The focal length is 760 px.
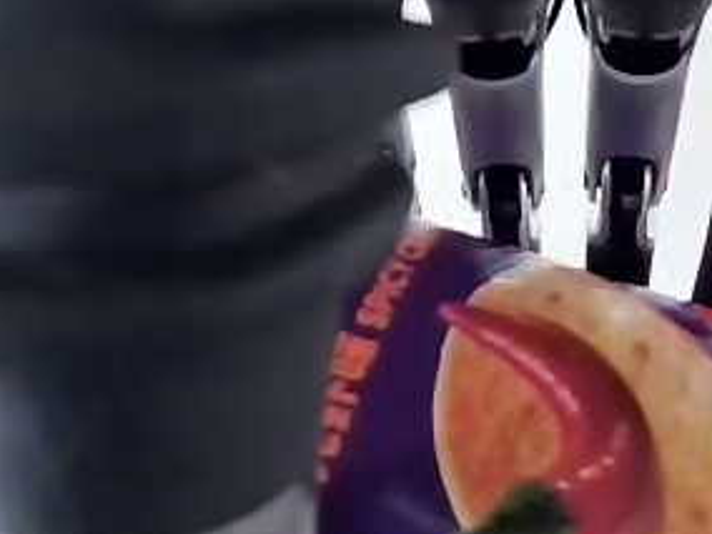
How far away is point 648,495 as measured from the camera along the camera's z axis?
0.254 feet

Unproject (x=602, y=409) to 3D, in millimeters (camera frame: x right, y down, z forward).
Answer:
(28, 16, 81)

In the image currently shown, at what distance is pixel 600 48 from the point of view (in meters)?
0.121

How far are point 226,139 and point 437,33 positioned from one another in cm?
2.0

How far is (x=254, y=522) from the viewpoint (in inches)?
2.49

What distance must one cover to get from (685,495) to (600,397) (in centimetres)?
1.4

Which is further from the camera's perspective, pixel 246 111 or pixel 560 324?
pixel 560 324

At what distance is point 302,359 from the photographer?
0.199 ft

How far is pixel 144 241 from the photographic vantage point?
5.2 centimetres

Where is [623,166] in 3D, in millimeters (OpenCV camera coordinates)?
(50, -19, 138)

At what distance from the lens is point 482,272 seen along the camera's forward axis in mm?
92

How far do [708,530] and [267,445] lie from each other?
0.049m

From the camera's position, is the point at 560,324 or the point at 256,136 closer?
the point at 256,136

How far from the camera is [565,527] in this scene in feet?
0.252

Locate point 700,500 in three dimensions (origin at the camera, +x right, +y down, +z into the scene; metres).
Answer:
(0.038, 0.026, 0.077)

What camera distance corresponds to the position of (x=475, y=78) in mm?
129

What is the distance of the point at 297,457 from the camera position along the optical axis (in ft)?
0.214

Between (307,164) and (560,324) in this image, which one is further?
(560,324)

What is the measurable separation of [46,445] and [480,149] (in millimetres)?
102

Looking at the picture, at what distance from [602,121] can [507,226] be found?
29mm
